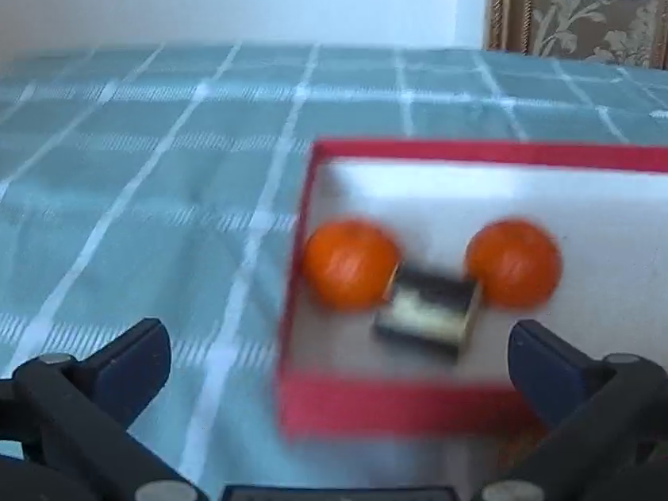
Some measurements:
Find the distance between the dark cut cylinder and the camera. Give it in centimetres. A rough figure will do. Answer: 21 cm
The dark cut cylinder width (centimetres)? A rough figure will do. Answer: 3 cm
